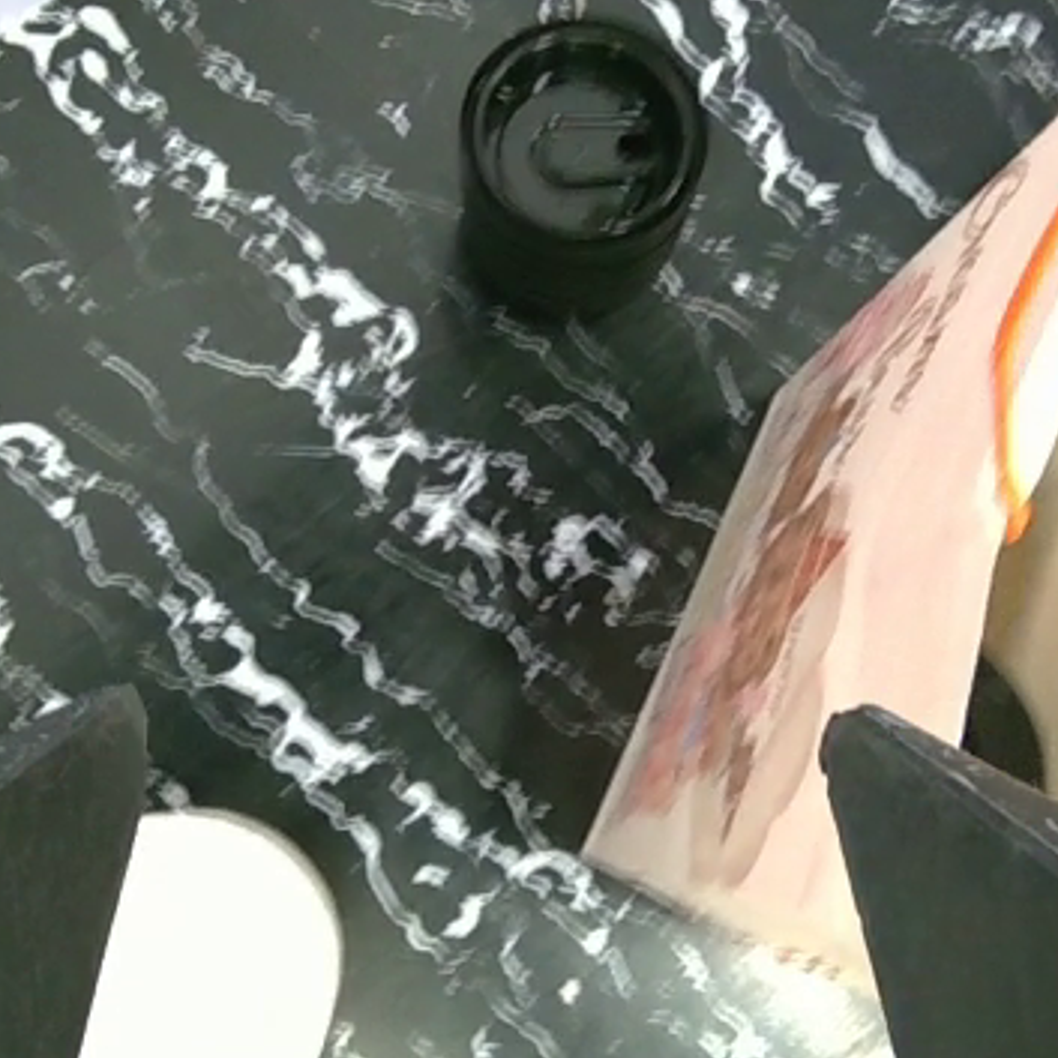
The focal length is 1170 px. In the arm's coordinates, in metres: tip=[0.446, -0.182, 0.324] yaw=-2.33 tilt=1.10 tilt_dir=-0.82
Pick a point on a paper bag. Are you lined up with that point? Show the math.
Paper bag: pixel (840, 594)
Going straight down, the gripper lands at: (407, 810)
Error right in the image: about 0.087 m
Error up in the image: about 0.041 m
Image right, in the arm's axes = (cos(yaw), sin(yaw)) = (cos(-2.33), sin(-2.33)) = (-0.688, -0.725)
Image up, in the arm's axes = (-sin(yaw), cos(yaw)) = (0.725, -0.688)
Move = error right * image right + error up * image up = 0.087 * (-0.688, -0.725) + 0.041 * (0.725, -0.688) = (-0.030, -0.091) m
Goal = tip + move = (0.446, -0.182) + (-0.030, -0.091) = (0.416, -0.273) m
Distance to move = sqrt((-0.030)^2 + (-0.091)^2) = 0.096 m
Lined up (within 0.02 m)? 0.096 >= 0.02, so no
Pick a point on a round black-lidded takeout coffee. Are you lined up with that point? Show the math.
Round black-lidded takeout coffee: pixel (585, 139)
Going straight down, the gripper lands at: (407, 810)
Error right in the image: about 0.057 m
Error up in the image: about 0.243 m
Image right, in the arm's axes = (cos(yaw), sin(yaw)) = (cos(-2.33), sin(-2.33)) = (-0.688, -0.725)
Image up, in the arm's axes = (-sin(yaw), cos(yaw)) = (0.725, -0.688)
Move = error right * image right + error up * image up = 0.057 * (-0.688, -0.725) + 0.243 * (0.725, -0.688) = (0.137, -0.209) m
Goal = tip + move = (0.446, -0.182) + (0.137, -0.209) = (0.583, -0.391) m
Distance to move = sqrt(0.137^2 + (-0.209)^2) = 0.250 m
Lined up (within 0.02 m)? 0.250 >= 0.02, so no
